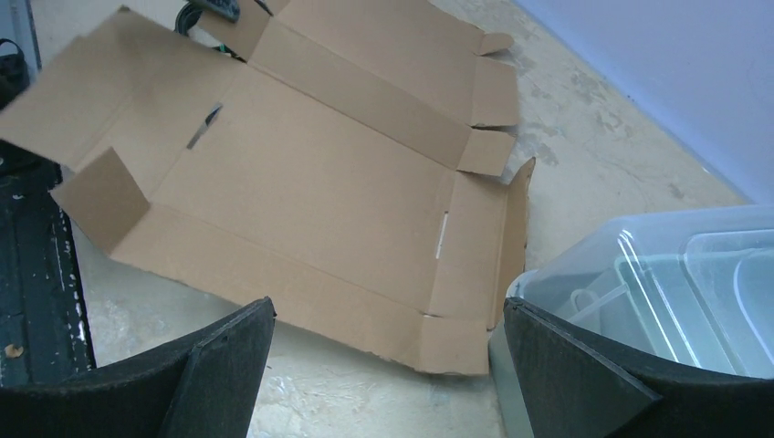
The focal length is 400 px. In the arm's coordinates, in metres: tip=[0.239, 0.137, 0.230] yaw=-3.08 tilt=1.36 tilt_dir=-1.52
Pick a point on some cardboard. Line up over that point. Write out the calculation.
Cardboard: pixel (329, 207)
Spot straight below the gripper: (369, 390)
Error right in the picture ≈ -0.045 m
Error up in the picture ≈ 0.160 m
Picture right, in the arm's axes = (cos(yaw), sin(yaw)) = (cos(-3.08), sin(-3.08)) = (-0.998, -0.062)
Picture up, in the arm's axes = (-sin(yaw), cos(yaw)) = (0.062, -0.998)
Move = error right × picture right + error up × picture up = -0.045 × (-0.998, -0.062) + 0.160 × (0.062, -0.998) = (0.055, -0.157) m
Goal = tip + move = (0.239, 0.137) + (0.055, -0.157) = (0.294, -0.020) m
Length of the move = √(0.055² + (-0.157)²) = 0.166 m
Lined up before moving (within 0.02 m)? 0.166 ≥ 0.02, so no
